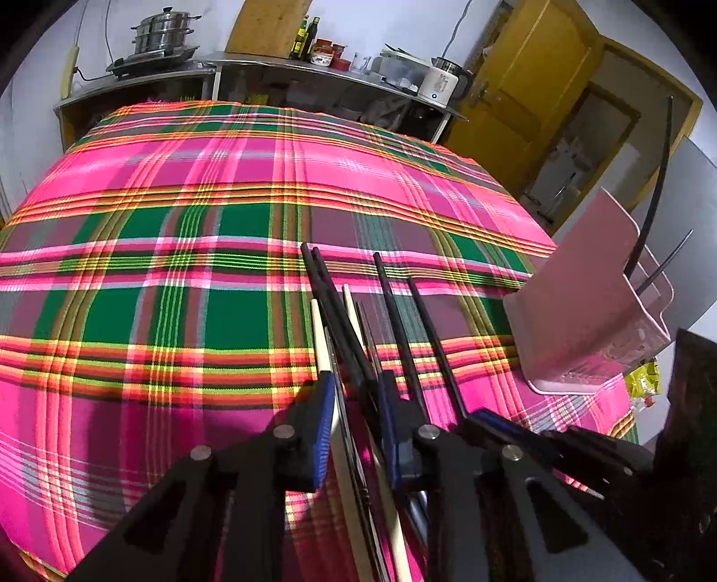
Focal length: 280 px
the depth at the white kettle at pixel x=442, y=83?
Approximately 84.1 cm
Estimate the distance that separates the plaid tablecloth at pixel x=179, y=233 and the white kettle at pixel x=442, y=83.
Approximately 124.4 cm
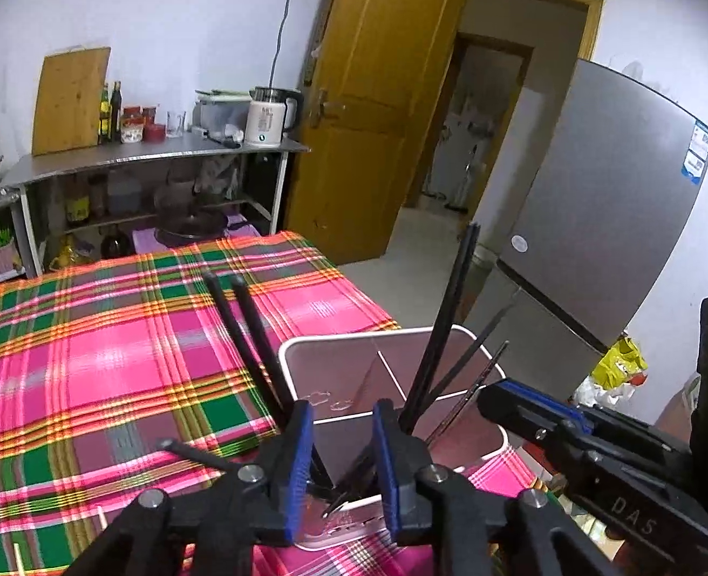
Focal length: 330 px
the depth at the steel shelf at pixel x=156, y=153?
Approximately 90.7 cm
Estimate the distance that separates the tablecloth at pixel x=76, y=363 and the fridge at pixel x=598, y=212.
Approximately 114.6 cm
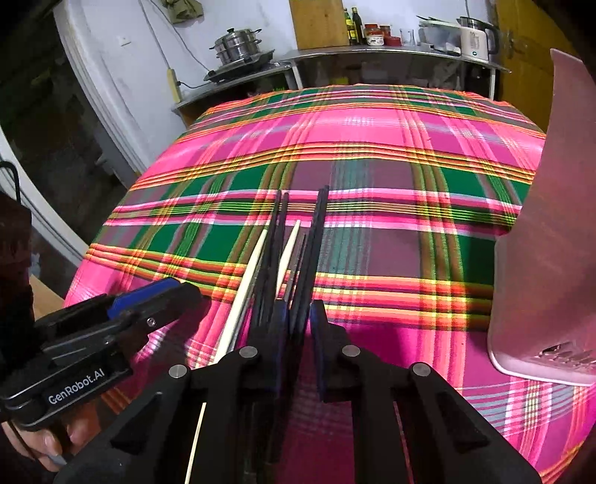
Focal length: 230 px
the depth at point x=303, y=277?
Approximately 14.0 cm
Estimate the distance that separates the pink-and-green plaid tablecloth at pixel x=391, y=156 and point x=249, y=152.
Approximately 16.3 cm
